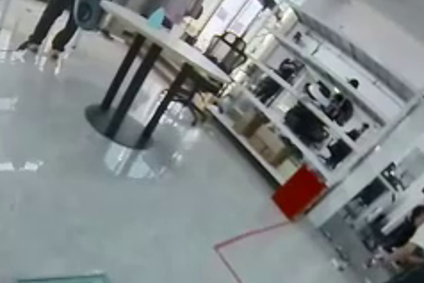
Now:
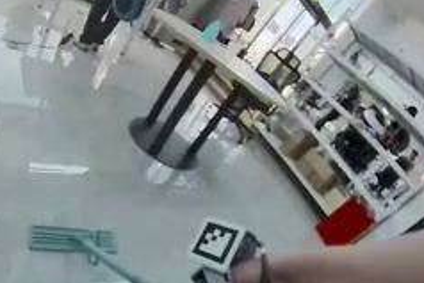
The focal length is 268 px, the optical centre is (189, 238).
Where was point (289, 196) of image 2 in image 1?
[244, 170]
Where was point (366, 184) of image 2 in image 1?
[318, 156]
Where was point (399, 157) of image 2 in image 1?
[349, 129]
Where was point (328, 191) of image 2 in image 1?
[281, 163]
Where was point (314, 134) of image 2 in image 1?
[264, 112]
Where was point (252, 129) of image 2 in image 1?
[205, 111]
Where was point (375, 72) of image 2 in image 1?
[319, 50]
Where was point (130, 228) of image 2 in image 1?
[95, 201]
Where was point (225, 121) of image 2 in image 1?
[177, 105]
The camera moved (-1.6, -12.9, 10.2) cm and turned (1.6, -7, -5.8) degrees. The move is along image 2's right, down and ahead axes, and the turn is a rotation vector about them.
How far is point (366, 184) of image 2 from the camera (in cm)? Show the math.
Match in image 1: (318, 156)
Lens distortion: too large to triangulate
Estimated depth: about 229.8 cm
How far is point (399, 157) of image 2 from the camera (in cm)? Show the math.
Match in image 1: (349, 129)
Lens distortion: too large to triangulate
Estimated depth: about 205.9 cm
